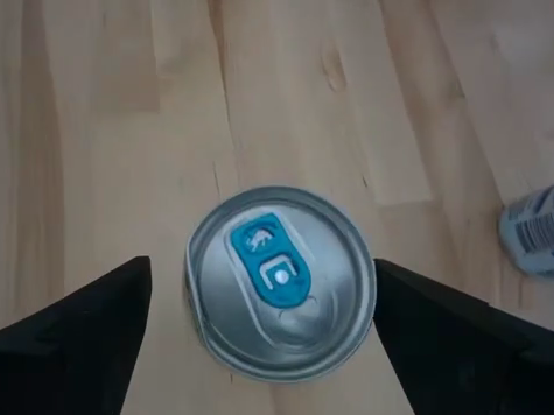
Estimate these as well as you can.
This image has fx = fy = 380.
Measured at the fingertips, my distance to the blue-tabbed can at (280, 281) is 0.5 in.
